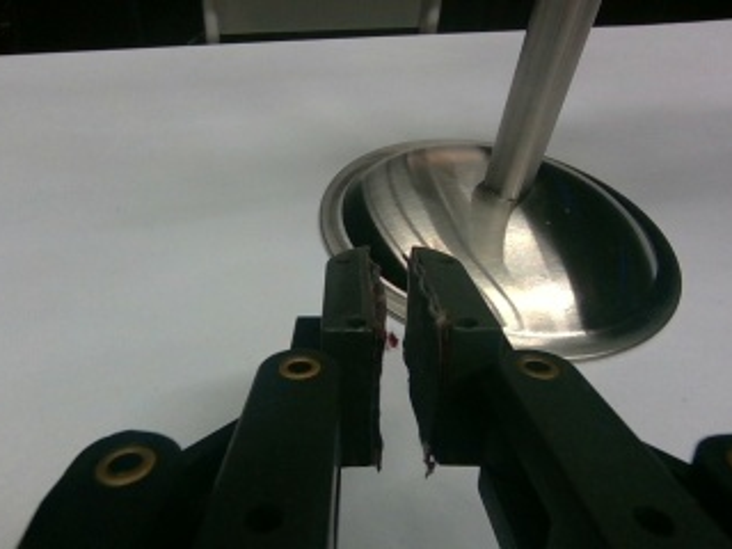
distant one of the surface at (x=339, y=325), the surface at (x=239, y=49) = surface at (x=239, y=49)
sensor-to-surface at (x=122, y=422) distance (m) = 0.131
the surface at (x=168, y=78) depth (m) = 0.306
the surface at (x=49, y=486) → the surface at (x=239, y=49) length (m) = 0.320
